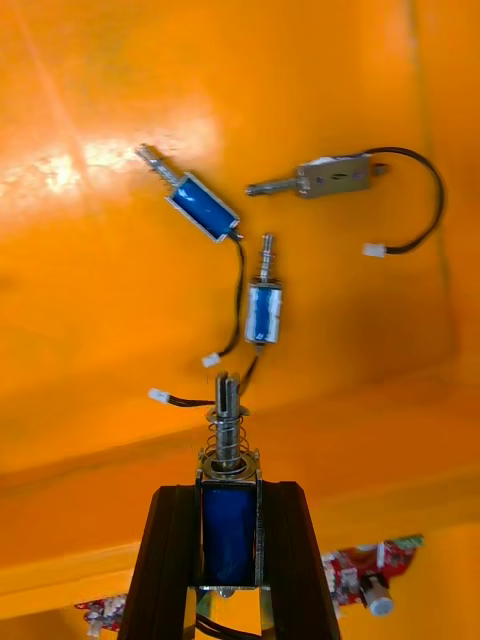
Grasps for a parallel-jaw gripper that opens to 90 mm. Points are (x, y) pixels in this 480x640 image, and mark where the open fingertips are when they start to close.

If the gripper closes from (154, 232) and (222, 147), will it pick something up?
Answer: Yes

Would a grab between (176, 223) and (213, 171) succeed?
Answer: Yes

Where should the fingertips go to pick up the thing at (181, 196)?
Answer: [[167, 228], [218, 162]]

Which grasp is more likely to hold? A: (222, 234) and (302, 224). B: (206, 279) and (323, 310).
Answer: B

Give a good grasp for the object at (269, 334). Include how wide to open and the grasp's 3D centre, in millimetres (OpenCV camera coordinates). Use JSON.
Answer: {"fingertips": [[224, 286], [300, 288]], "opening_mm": 37, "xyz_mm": [16, -11, 192]}

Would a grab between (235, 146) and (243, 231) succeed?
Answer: No

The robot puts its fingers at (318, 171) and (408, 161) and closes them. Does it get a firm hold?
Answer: No

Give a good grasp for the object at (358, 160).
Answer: [[301, 134], [309, 221]]

